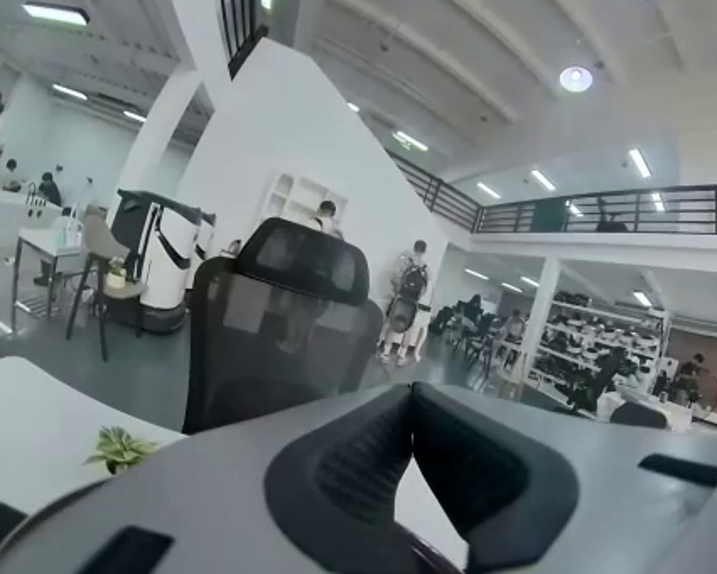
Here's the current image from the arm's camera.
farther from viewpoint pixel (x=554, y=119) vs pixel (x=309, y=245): Pixel (x=554, y=119).
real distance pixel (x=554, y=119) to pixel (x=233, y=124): 6.03m.
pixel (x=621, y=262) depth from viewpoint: 2.39m.
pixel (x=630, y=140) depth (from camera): 2.48m.
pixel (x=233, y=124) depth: 2.79m.
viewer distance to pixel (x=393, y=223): 3.61m.
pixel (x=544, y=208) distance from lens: 3.97m.
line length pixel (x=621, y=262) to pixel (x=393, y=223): 3.40m.
